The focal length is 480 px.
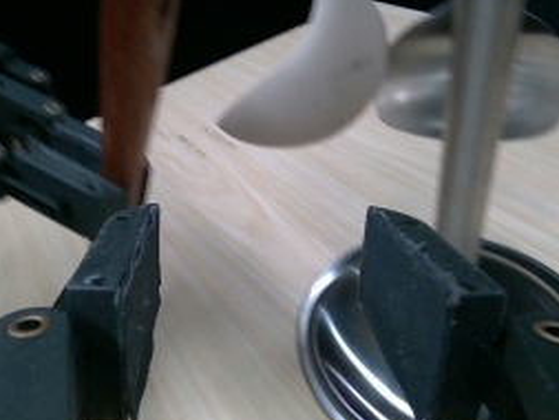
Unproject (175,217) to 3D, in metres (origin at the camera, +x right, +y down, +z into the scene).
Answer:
(-0.078, 0.006, 0.351)

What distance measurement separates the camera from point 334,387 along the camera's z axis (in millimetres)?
239

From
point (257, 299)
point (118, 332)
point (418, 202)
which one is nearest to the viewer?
point (118, 332)

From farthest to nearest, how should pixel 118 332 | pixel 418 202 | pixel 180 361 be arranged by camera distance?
pixel 418 202 → pixel 180 361 → pixel 118 332

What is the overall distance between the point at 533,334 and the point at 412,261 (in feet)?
0.065

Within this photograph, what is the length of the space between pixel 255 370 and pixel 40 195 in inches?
5.89

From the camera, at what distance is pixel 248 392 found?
244mm

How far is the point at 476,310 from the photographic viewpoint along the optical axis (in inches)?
2.84

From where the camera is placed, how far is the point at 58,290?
308 mm

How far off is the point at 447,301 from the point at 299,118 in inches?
5.29

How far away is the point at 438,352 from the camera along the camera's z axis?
7.5 centimetres

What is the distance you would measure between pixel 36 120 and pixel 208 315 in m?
0.155

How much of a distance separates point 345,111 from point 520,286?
0.145 meters

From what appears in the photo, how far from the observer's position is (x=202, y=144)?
420mm

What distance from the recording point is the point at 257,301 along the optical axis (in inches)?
11.25

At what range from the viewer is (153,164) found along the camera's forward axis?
40.8 centimetres

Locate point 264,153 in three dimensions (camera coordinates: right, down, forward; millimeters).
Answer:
(-14, -47, 399)

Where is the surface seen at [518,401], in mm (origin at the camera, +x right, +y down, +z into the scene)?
(31, 25, 69)

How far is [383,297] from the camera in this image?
9.3 cm

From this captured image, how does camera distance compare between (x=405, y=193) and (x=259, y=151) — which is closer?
(x=405, y=193)

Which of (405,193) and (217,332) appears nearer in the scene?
(217,332)

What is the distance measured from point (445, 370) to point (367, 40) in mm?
145

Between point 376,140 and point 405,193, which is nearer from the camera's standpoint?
point 405,193
